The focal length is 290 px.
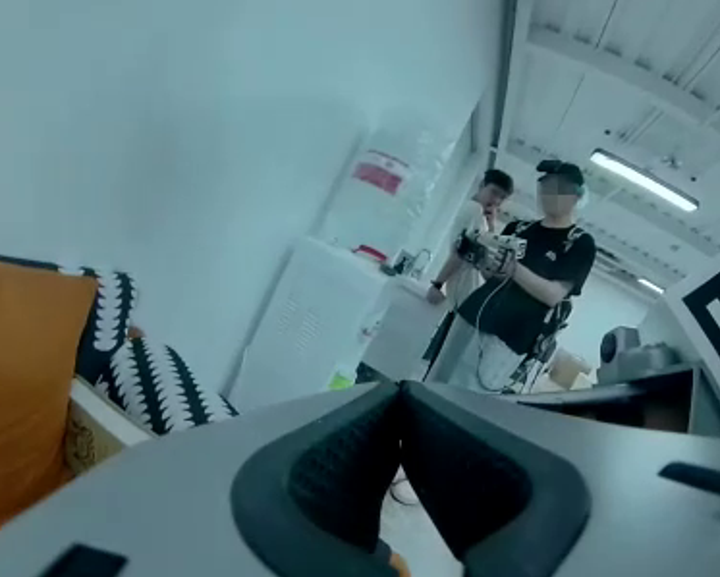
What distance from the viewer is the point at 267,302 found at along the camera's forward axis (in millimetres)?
984

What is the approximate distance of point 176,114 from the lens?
1.401 ft

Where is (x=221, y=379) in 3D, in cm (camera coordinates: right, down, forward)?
(-47.3, 31.6, 96.6)

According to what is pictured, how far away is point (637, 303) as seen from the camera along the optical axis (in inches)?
153.22

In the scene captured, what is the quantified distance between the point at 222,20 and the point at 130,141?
268 millimetres

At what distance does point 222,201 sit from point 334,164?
412mm

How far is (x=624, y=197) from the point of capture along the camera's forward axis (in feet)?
8.33

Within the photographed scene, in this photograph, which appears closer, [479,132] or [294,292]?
[294,292]

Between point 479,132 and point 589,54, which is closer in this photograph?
point 589,54

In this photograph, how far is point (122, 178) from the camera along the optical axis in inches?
16.35

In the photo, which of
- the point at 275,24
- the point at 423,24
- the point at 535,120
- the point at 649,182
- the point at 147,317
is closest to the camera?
the point at 275,24

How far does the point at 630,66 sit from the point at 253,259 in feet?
8.32

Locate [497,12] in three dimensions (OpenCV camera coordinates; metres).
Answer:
(0.853, -1.762, 1.249)

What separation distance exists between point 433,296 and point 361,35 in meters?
1.42

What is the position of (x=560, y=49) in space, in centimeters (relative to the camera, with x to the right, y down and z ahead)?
(135.2, -160.5, 130.3)

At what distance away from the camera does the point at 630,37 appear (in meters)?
0.97

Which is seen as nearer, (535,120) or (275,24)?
(275,24)

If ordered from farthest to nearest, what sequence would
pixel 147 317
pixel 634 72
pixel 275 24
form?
pixel 634 72 → pixel 147 317 → pixel 275 24

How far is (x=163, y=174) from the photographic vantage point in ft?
1.56

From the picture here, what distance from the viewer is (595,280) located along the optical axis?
4.18 meters

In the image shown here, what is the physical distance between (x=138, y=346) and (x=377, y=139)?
2.706ft

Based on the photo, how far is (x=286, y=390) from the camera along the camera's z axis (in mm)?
926

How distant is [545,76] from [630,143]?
1.10 metres
